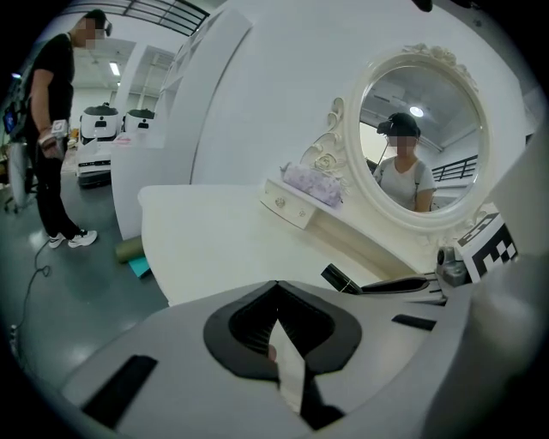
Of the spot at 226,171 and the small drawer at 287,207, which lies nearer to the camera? the small drawer at 287,207
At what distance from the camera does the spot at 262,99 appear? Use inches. roughly 18.5 inches
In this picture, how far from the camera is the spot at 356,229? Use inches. roughly 10.4 inches
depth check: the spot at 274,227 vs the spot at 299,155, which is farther the spot at 299,155
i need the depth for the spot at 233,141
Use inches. roughly 23.7 inches
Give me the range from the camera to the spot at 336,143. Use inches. roughly 13.4 inches
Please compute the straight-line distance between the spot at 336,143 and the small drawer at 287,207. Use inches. roughly 9.8 inches
